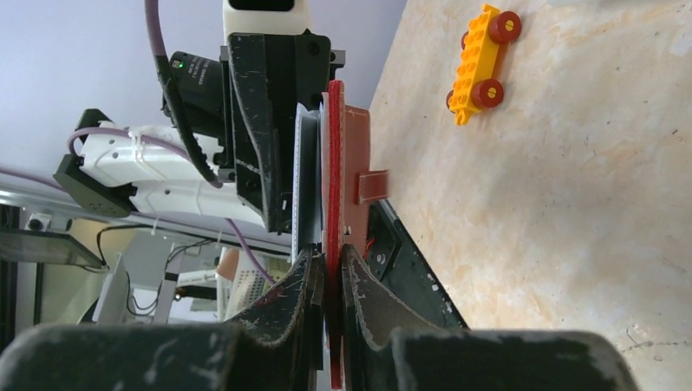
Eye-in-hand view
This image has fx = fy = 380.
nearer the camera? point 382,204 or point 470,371 Point 470,371 is nearer the lens.
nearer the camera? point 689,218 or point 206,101 Point 689,218 is nearer the lens.
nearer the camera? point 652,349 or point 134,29 Point 652,349 is nearer the lens.
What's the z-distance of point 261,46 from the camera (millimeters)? 220 millimeters, roughly.
